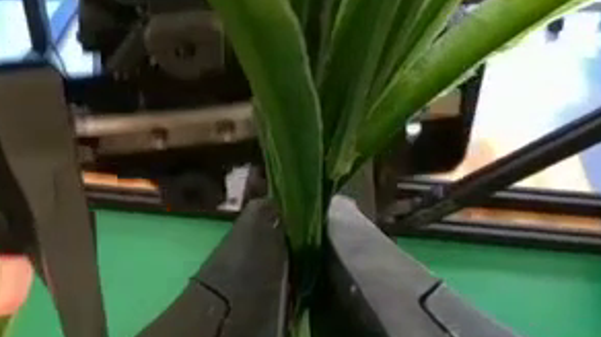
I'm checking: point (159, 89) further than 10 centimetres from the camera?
Yes
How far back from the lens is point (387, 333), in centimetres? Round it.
I'd say 7 centimetres.
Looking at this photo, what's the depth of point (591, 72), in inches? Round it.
Maybe 100 inches.
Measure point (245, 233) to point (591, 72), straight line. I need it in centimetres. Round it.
Looks like 271 centimetres.
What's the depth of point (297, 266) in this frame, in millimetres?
It's 89 millimetres away.
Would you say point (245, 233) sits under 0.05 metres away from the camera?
No
